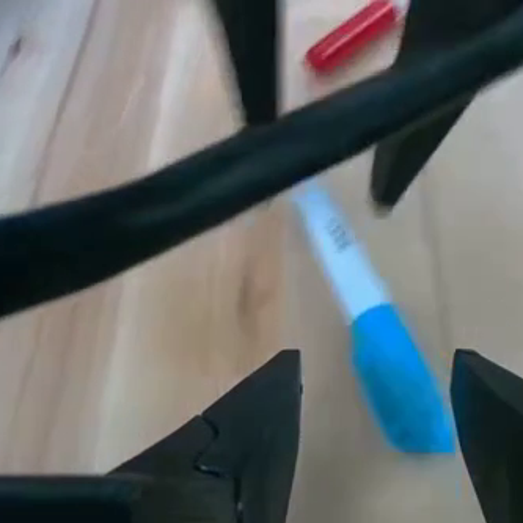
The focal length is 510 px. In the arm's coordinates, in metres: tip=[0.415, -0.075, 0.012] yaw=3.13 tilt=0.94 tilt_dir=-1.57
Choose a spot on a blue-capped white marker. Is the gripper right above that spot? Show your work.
Blue-capped white marker: pixel (369, 336)
Spot straight below the gripper: (377, 396)
Offset right in the picture ≈ -0.001 m
Offset up in the picture ≈ 0.014 m
Picture right, in the arm's axes = (cos(yaw), sin(yaw)) = (cos(3.13), sin(3.13)) = (-1.000, 0.012)
Picture up, in the arm's axes = (-sin(yaw), cos(yaw)) = (-0.012, -1.000)
Move = offset right × picture right + offset up × picture up = -0.001 × (-1.000, 0.012) + 0.014 × (-0.012, -1.000) = (0.001, -0.014) m
Goal = tip + move = (0.415, -0.075) + (0.001, -0.014) = (0.416, -0.089) m
Length of the move = √(0.001² + (-0.014)²) = 0.014 m
Lined up (within 0.02 m)? 0.014 < 0.02, so yes
